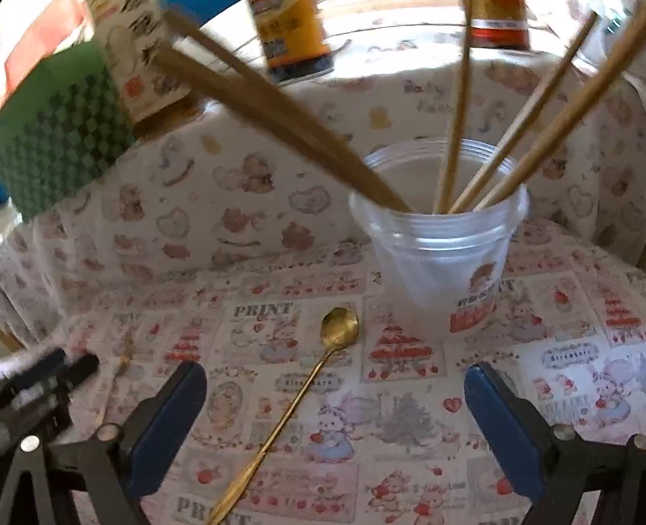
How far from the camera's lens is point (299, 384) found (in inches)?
7.82

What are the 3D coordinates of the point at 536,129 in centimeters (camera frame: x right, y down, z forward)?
(17.1, -11.0, 20.2)

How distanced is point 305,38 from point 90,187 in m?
0.24

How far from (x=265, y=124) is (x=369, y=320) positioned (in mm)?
160

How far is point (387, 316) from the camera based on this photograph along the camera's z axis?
0.732 ft

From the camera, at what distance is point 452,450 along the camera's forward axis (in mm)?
140

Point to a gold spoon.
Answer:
[286,418]

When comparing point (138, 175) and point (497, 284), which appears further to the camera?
point (138, 175)

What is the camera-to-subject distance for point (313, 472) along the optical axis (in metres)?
0.15

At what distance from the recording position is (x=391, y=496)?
5.14 inches

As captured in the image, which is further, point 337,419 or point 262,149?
point 262,149

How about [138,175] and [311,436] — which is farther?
[138,175]

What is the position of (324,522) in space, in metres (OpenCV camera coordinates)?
(-0.001, 0.134, 0.127)

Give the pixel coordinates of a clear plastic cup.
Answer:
(436, 255)

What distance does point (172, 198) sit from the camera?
0.27 m

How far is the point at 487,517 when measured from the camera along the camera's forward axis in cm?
10.5

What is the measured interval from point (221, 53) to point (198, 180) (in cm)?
19.1

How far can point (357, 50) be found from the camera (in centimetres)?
26.2

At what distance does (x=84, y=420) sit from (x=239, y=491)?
7.09 inches
